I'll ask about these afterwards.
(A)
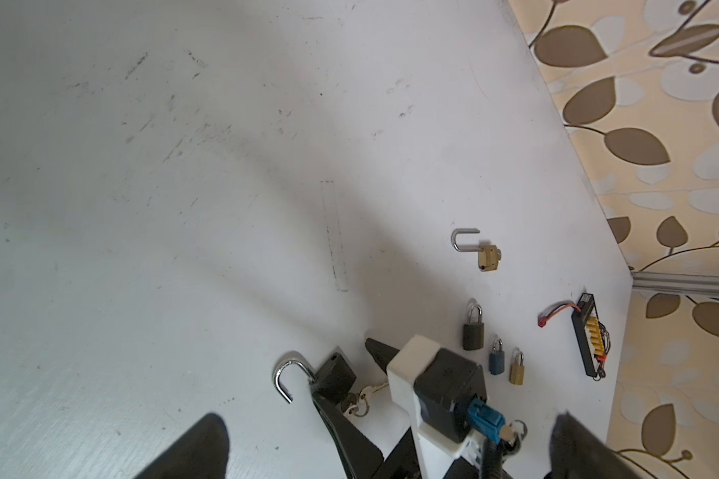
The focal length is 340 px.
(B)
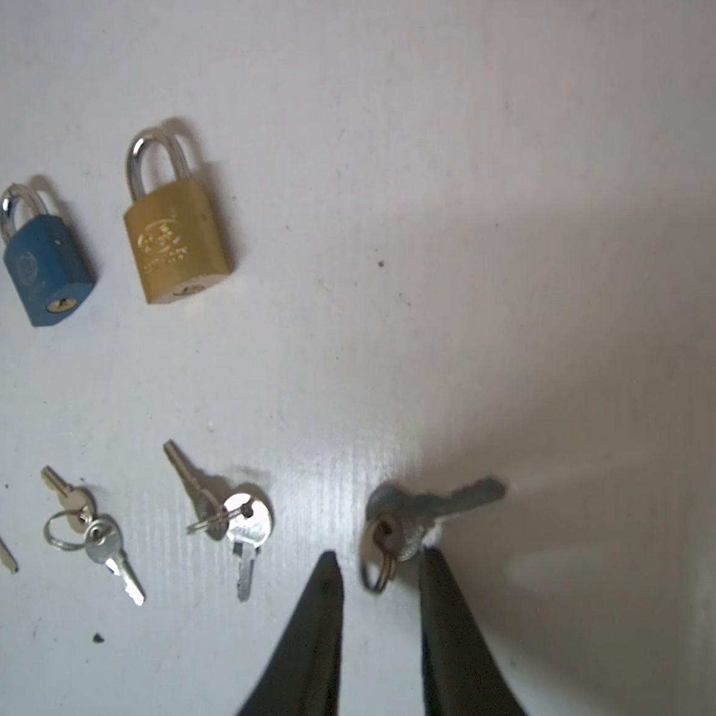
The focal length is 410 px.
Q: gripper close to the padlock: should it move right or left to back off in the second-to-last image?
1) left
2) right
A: 1
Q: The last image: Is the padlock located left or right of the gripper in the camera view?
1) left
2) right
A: 1
